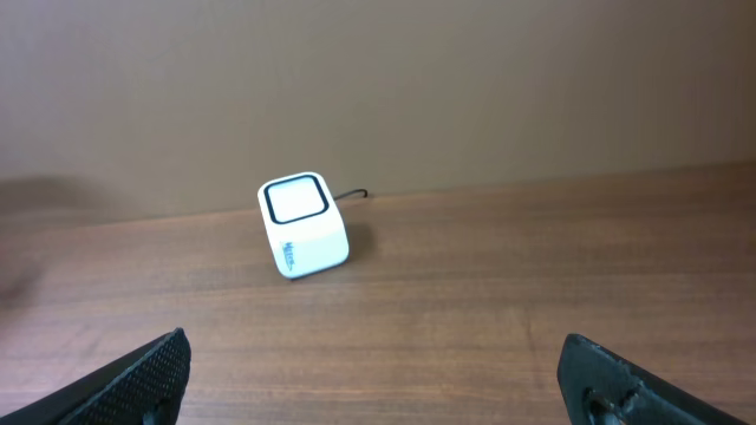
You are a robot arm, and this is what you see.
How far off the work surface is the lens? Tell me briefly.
The lens's height over the work surface is 258 millimetres.
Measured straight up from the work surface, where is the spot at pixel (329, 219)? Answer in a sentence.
Relative to the work surface, the height of the spot at pixel (329, 219) is 54 millimetres.
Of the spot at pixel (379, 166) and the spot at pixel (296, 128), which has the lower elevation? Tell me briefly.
The one that's lower is the spot at pixel (379, 166).
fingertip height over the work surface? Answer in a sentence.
The tool tip's height over the work surface is 186 millimetres.
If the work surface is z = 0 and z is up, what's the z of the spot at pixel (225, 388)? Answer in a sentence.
Measured up from the work surface, the spot at pixel (225, 388) is at 0 millimetres.
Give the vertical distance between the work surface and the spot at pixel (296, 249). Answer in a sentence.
Relative to the work surface, the height of the spot at pixel (296, 249) is 37 millimetres.
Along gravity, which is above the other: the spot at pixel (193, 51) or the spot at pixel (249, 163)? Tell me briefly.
The one that's higher is the spot at pixel (193, 51).
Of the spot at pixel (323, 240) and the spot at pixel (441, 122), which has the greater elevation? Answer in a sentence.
Of the spot at pixel (323, 240) and the spot at pixel (441, 122), the spot at pixel (441, 122) is higher.
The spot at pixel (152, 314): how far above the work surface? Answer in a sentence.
Measured up from the work surface, the spot at pixel (152, 314) is at 0 millimetres.
